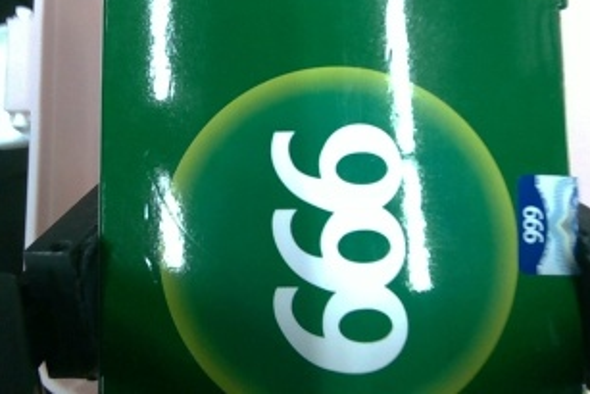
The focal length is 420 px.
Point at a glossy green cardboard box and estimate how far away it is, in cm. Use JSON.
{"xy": [333, 100], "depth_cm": 6.6}
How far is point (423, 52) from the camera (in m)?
0.066
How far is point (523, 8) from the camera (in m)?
0.067
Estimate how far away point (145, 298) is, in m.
0.066
